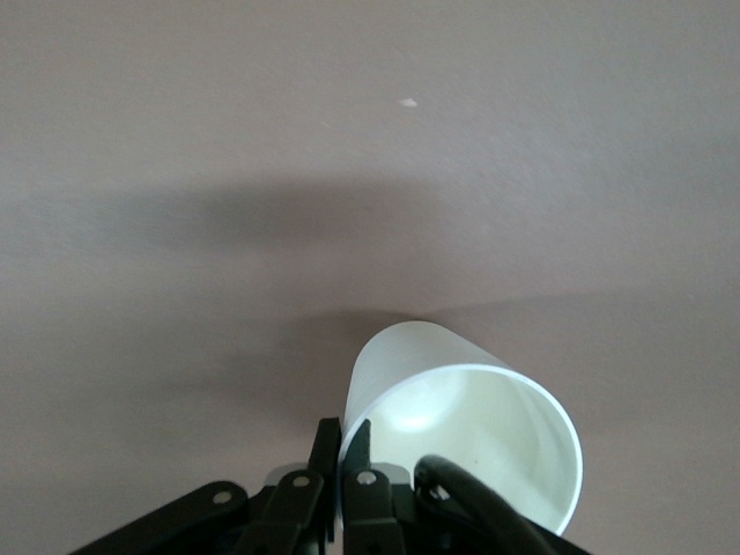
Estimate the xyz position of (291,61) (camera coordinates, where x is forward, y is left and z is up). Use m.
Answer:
(0.202, 0.037, 0.099)

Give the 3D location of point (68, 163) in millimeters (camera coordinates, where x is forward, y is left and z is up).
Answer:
(215, 148, 56)

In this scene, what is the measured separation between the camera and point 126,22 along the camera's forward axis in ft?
0.663

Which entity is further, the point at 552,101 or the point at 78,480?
the point at 78,480

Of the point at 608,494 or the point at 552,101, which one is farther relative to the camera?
the point at 608,494

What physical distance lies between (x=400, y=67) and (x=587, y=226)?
0.113 metres

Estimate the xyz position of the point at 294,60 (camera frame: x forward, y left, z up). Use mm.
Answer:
(202, 36, 99)

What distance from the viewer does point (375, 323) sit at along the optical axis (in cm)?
22.3

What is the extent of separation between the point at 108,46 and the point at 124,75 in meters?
0.014

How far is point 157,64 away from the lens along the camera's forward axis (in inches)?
8.06

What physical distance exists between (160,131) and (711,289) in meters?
0.273

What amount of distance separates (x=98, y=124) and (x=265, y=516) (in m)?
0.201

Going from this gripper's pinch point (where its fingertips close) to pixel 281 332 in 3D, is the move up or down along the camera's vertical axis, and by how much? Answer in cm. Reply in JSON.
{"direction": "up", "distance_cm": 3.3}

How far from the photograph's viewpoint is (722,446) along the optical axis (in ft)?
0.743

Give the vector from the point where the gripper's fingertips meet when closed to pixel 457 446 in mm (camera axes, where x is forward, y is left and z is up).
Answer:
(34, -48, -15)

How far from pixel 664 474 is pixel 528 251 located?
14.0 cm

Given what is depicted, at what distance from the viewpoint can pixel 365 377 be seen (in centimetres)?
16.8

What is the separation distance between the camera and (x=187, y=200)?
216mm

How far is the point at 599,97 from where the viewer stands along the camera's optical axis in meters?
0.198

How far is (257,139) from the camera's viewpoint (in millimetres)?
209

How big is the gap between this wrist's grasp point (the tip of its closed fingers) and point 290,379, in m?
0.075

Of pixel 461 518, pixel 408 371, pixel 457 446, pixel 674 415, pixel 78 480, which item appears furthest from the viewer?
pixel 78 480

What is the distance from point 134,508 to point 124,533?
0.189m

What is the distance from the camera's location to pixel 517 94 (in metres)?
0.200

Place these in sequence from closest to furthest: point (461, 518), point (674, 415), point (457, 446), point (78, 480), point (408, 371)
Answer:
1. point (461, 518)
2. point (408, 371)
3. point (457, 446)
4. point (674, 415)
5. point (78, 480)

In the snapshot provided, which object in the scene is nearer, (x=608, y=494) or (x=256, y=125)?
(x=256, y=125)

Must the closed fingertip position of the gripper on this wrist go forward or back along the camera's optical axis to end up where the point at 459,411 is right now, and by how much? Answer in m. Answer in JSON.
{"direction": "forward", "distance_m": 0.045}
